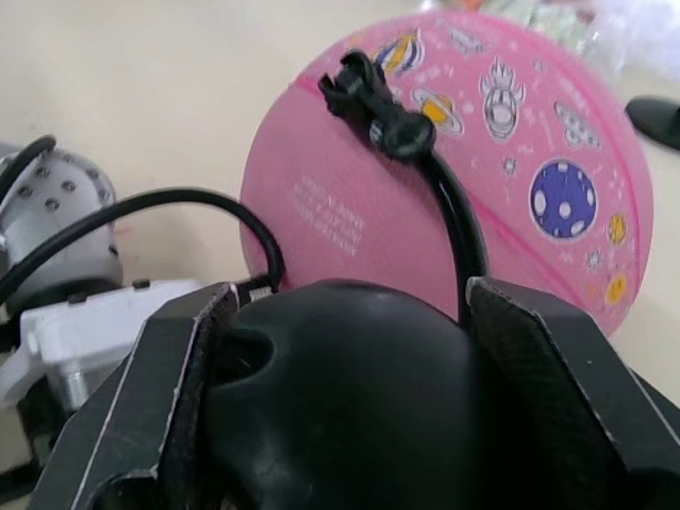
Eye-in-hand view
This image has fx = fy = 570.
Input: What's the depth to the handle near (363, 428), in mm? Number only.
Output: 67
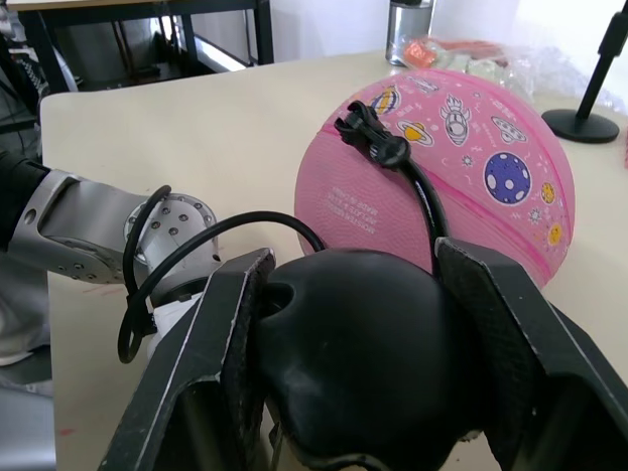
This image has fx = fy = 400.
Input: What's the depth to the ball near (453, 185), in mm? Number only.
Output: 180
